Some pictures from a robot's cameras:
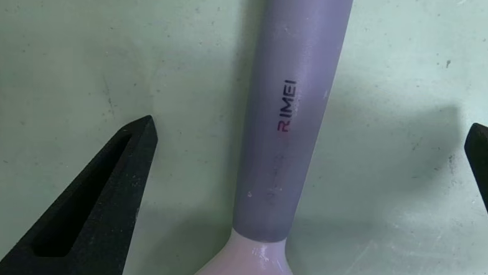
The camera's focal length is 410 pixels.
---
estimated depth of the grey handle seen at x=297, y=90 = 9.7 cm
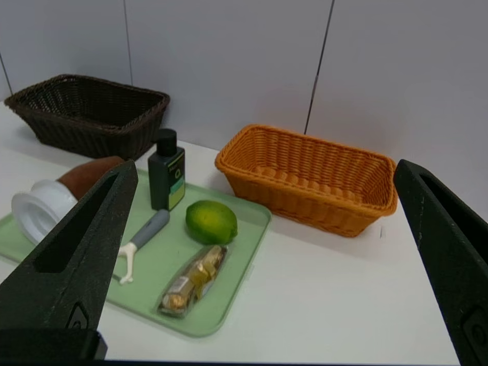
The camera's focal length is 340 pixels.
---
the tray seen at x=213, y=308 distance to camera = 42.1 cm
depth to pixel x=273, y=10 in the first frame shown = 9.6 cm
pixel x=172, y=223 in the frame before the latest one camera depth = 12.2 cm
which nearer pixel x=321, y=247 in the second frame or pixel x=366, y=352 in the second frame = pixel x=366, y=352 in the second frame
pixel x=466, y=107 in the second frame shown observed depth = 55.0 cm
